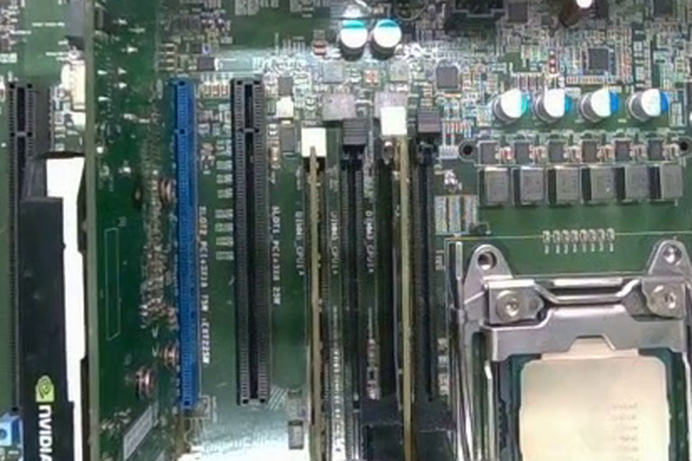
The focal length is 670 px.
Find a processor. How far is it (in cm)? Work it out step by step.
Position in the image: (597, 421)
Endpoints: (517, 419), (668, 412)
Size in pixels = √((668 - 517)² + (419 - 412)²) = 151 px
Physical size ≈ 4.4 cm
Depth = focal length × physical size / size in pixels = 670 × 4.4 / 151 = 19.5 cm
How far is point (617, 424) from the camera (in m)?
0.19
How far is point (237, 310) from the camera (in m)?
0.18
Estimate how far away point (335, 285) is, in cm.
19.0
